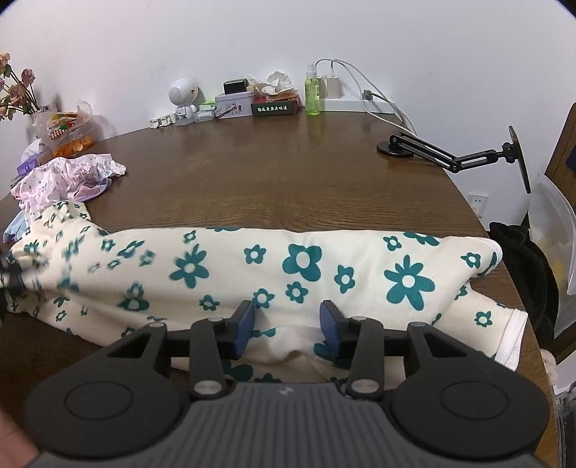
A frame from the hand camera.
Is the green spray bottle at (312, 91) located more distant from the camera compared to the cream garment at (302, 273)? Answer yes or no. Yes
Can you tell how far the point at (479, 105) is from the camera? About 54.9 centimeters
Need depth of the tin box at (234, 104) from the camera. About 61.9 centimeters
Which has the lower depth value, the point at (309, 331) or the black jointed stand at (448, 157)? The point at (309, 331)
